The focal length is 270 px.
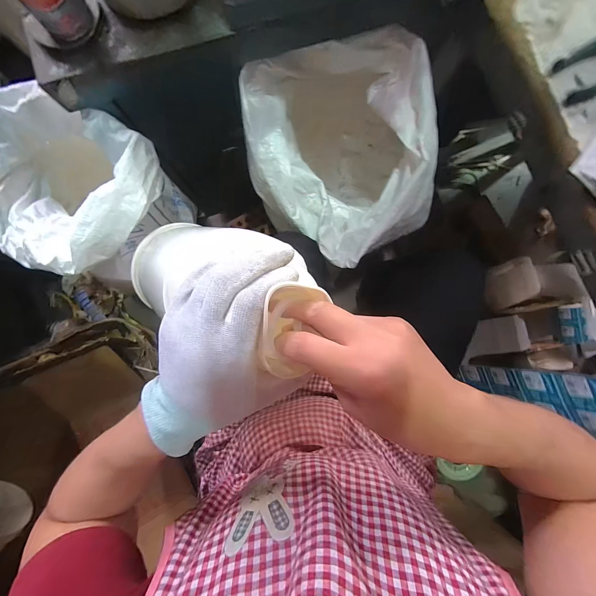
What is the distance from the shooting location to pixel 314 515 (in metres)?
0.210

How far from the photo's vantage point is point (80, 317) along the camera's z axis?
0.941 metres

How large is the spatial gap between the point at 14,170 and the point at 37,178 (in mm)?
47

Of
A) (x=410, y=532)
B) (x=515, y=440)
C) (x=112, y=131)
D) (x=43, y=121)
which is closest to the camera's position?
(x=515, y=440)

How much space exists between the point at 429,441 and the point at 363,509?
0.125 m

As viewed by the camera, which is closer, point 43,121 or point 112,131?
point 112,131

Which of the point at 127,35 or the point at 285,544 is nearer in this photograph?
the point at 285,544

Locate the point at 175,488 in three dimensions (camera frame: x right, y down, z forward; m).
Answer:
(-0.390, 0.606, 0.850)

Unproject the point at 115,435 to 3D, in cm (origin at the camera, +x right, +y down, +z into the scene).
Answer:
(-17.0, 12.9, 25.0)

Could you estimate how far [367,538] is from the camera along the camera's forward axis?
0.211 metres

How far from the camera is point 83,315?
950mm

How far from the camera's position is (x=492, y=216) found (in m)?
0.909

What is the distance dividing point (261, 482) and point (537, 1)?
0.612m

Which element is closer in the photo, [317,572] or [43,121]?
[317,572]

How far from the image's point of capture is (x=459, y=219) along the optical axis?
3.104ft

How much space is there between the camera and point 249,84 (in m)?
0.442

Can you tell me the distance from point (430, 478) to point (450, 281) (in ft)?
2.527

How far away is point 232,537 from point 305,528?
0.063 m

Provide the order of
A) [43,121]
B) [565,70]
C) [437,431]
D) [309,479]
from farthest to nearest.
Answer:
[43,121]
[565,70]
[309,479]
[437,431]

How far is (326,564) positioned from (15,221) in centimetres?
63.9

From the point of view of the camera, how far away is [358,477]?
266 millimetres

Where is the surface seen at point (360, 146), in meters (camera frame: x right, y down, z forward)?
(0.142, -0.344, 0.607)

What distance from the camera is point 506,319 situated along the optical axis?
33.16 inches
